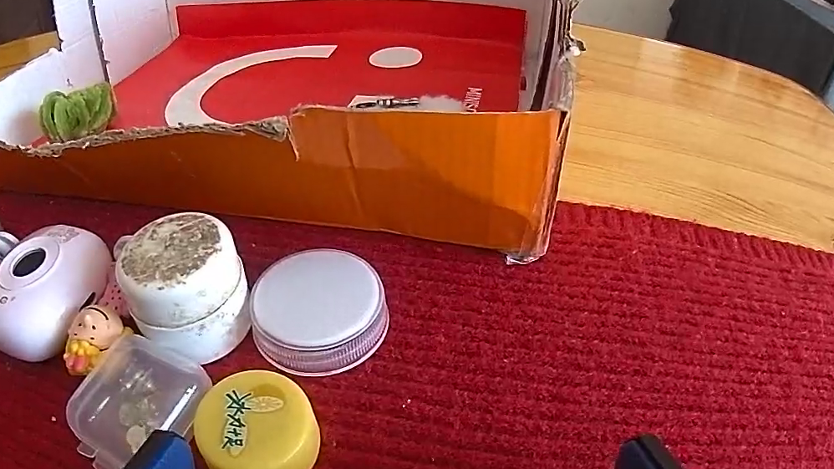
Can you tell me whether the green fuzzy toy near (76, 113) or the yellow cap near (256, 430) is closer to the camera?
The yellow cap

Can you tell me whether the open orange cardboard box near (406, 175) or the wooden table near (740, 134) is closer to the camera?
The open orange cardboard box

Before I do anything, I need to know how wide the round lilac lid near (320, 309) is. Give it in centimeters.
About 3.4 cm

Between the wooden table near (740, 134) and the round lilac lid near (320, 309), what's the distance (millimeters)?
About 260 mm

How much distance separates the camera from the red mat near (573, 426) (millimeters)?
About 115 mm

